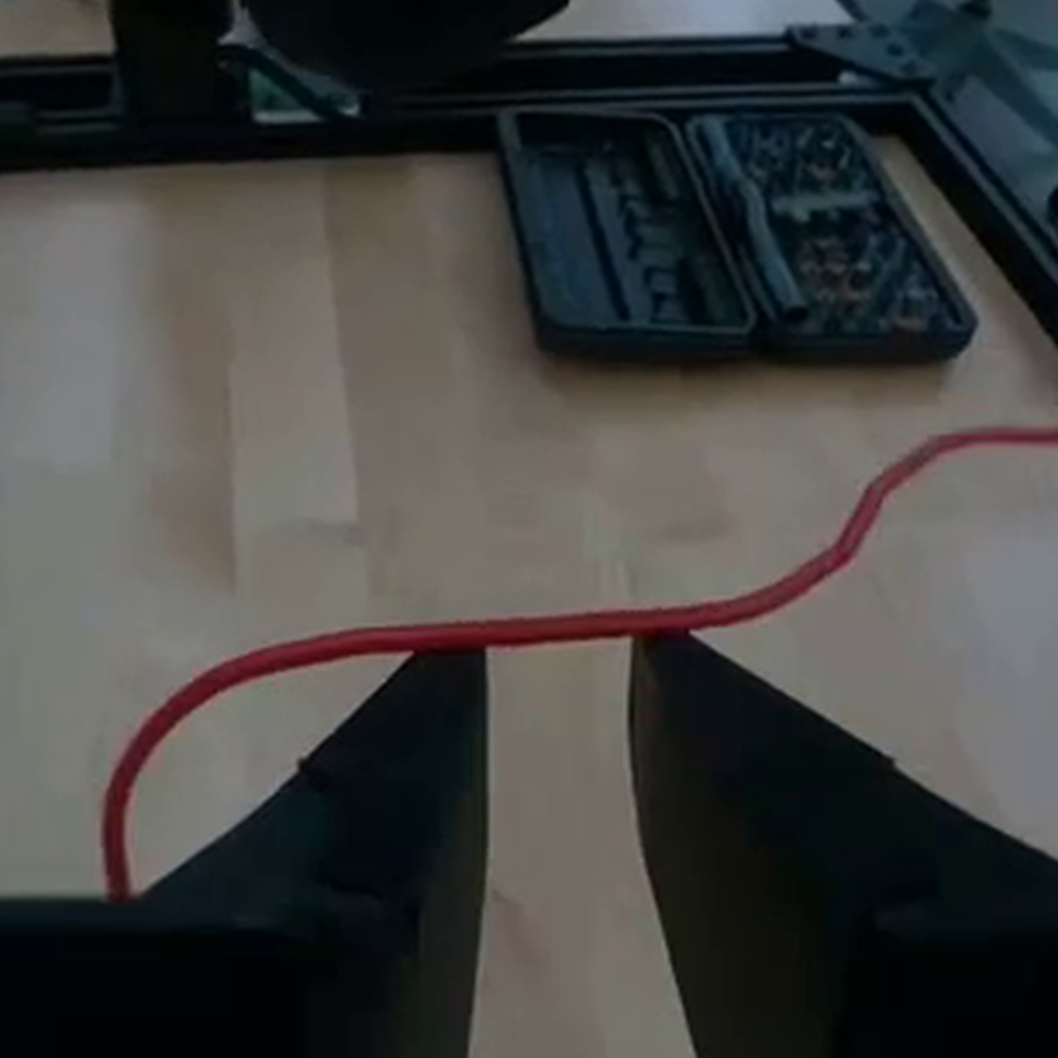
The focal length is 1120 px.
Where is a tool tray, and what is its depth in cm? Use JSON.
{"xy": [721, 239], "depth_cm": 47.3}
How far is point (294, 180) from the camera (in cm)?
52.1
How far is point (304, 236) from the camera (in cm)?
49.3
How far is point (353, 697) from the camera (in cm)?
34.0
